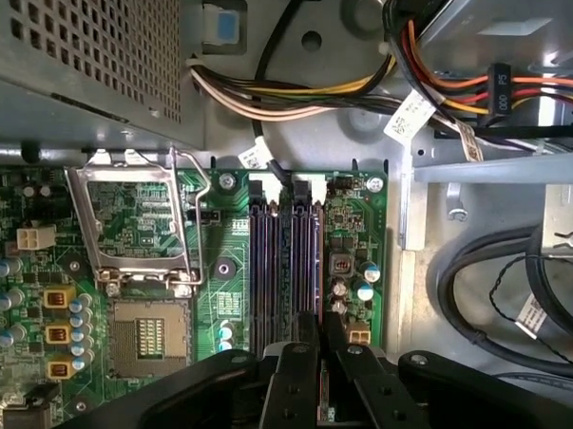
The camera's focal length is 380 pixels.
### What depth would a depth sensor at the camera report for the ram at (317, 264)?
About 6.8 inches.

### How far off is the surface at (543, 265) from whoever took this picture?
Looks like 6.7 inches.

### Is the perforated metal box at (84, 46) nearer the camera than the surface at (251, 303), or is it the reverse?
The perforated metal box at (84, 46) is nearer the lens.

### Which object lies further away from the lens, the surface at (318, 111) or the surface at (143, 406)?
The surface at (318, 111), by depth.

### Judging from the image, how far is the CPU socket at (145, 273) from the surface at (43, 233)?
I'd say 2.0 inches.

